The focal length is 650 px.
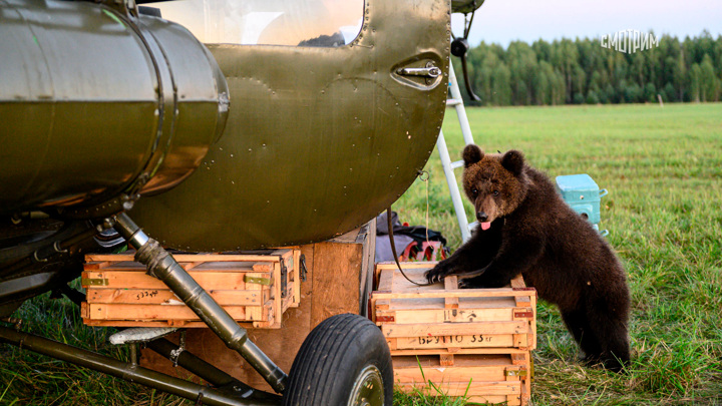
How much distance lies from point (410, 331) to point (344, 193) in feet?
2.74

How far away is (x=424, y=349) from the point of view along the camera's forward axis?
334 cm

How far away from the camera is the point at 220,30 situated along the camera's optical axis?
258 cm

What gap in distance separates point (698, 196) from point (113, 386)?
773 cm

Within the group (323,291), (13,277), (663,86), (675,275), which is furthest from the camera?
(663,86)

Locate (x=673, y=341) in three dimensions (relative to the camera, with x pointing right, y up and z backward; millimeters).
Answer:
(2017, -893, -4191)

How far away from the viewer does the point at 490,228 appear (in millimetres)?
3934

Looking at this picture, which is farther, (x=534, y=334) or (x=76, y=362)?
(x=534, y=334)

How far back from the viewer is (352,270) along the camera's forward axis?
10.8 ft

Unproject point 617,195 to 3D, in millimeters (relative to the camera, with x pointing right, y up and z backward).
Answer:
(3629, 99, -9195)

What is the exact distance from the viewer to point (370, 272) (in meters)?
4.23

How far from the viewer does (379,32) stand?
2.75m

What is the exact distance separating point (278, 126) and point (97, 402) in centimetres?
173

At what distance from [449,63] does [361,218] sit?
845 millimetres

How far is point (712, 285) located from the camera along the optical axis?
4.95 metres

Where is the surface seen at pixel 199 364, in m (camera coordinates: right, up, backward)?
(-0.67, -0.67, -2.69)

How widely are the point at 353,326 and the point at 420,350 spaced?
95cm

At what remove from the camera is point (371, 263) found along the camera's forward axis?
4.30 m

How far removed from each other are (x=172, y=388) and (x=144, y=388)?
1.02m

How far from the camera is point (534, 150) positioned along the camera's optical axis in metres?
17.7

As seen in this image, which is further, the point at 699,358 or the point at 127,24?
the point at 699,358

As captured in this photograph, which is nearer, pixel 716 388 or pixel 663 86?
pixel 716 388

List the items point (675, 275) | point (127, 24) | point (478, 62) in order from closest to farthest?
point (127, 24), point (675, 275), point (478, 62)
